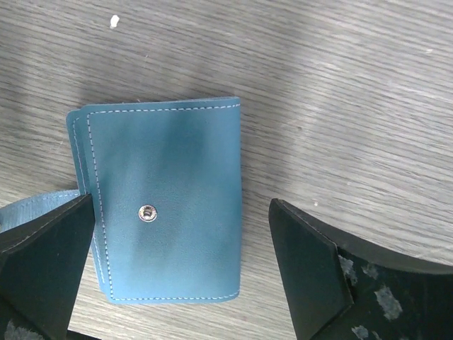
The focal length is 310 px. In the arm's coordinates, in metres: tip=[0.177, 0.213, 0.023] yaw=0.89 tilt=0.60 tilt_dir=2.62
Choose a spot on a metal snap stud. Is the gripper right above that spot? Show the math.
Metal snap stud: at (147, 212)
Where the gripper would land: (179, 205)
Error right in the picture ≈ -0.014 m
Error up in the picture ≈ -0.001 m
Picture right, in the arm's axes = (cos(yaw), sin(yaw)) = (cos(0.89), sin(0.89)) = (0.629, 0.777)
Picture up, in the arm's axes = (-sin(yaw), cos(yaw)) = (-0.777, 0.629)
Move = error right · picture right + error up · picture up = -0.014 · (0.629, 0.777) + (-0.001) · (-0.777, 0.629) = (-0.008, -0.012) m
New position = tip + move = (0.177, 0.213) + (-0.008, -0.012) = (0.169, 0.201) m
Distance to move = √((-0.008)² + (-0.012)²) = 0.014 m
Lined up (within 0.02 m)? 0.014 < 0.02, so yes
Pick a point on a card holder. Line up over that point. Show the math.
Card holder: at (156, 150)
Where the gripper would land: (179, 205)
Error right in the picture ≈ -0.010 m
Error up in the picture ≈ 0.028 m
Picture right, in the arm's axes = (cos(yaw), sin(yaw)) = (cos(0.89), sin(0.89)) = (0.629, 0.777)
Picture up, in the arm's axes = (-sin(yaw), cos(yaw)) = (-0.777, 0.629)
Move = error right · picture right + error up · picture up = -0.010 · (0.629, 0.777) + 0.028 · (-0.777, 0.629) = (-0.028, 0.010) m
New position = tip + move = (0.177, 0.213) + (-0.028, 0.010) = (0.149, 0.223) m
Distance to move = √((-0.028)² + 0.010²) = 0.030 m
Lined up to begin with (within 0.02 m)? 0.030 ≥ 0.02, so no
